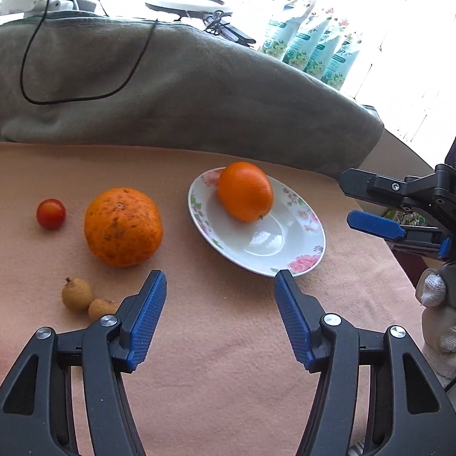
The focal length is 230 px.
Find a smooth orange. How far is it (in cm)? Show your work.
Location: (245, 192)
Endpoints: (228, 165), (262, 217)
Span in the image = sqrt((262 - 228)^2 + (217 - 165)^2) = 62 px
True span ≈ 7.4 cm
Depth = focal length * true span / span in the image = 230 * 7.4 / 62 = 27.5 cm
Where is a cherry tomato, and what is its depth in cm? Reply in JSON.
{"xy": [51, 213], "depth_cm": 18.7}
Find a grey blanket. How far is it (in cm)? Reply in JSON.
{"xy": [168, 91], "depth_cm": 26.2}
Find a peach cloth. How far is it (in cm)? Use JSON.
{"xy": [225, 342], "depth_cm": 17.9}
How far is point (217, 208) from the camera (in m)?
0.29
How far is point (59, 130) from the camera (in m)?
0.25
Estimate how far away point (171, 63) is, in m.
0.25
